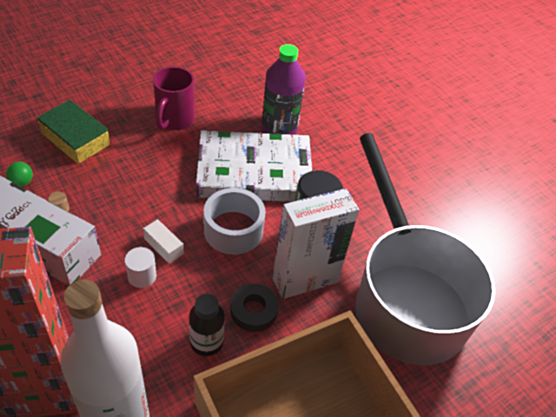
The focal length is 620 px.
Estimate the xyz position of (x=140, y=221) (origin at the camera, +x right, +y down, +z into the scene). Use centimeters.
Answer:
(-21.6, 2.1, 97.0)

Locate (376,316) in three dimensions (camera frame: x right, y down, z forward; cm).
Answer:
(13.0, 14.3, 82.6)

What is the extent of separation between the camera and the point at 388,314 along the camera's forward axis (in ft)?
2.619

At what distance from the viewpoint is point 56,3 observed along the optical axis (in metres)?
1.331

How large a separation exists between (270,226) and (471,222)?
12.99 inches

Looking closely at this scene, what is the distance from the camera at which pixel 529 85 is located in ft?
4.207

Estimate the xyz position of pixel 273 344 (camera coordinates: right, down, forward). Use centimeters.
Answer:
(-0.6, 16.8, 76.8)

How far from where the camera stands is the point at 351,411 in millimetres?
800

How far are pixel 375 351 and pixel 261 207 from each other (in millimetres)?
288

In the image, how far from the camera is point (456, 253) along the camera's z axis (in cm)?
89.8

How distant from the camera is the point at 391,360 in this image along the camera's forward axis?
85.6 cm

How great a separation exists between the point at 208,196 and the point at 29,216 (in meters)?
0.279

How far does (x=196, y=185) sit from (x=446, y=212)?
41.2cm

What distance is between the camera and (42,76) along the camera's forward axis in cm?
117.3

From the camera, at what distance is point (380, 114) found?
1186 mm

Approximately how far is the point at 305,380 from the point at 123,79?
68.5 cm

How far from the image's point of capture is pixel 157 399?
2.591 feet
